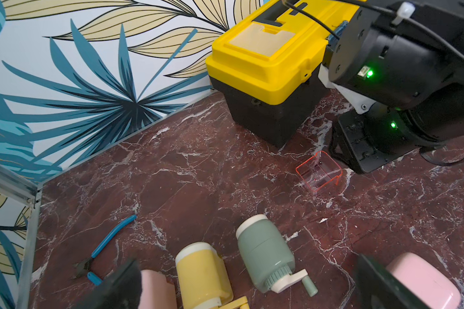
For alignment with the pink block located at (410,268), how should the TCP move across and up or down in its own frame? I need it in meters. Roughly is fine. right 0.17 m, down 0.13 m
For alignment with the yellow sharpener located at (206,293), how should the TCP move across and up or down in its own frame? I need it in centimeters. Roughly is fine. left 5 cm, down 17 cm
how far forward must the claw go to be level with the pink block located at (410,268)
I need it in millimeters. 84 mm
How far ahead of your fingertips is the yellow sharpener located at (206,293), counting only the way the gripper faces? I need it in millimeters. 85 mm
